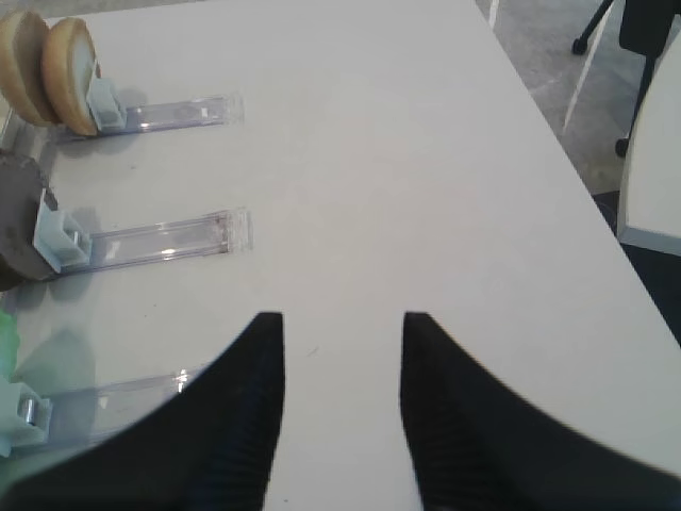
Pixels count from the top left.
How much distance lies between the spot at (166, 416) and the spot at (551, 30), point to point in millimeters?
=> ~2050 mm
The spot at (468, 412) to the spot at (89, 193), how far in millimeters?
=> ~409 mm
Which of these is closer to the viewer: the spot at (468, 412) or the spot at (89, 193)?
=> the spot at (468, 412)
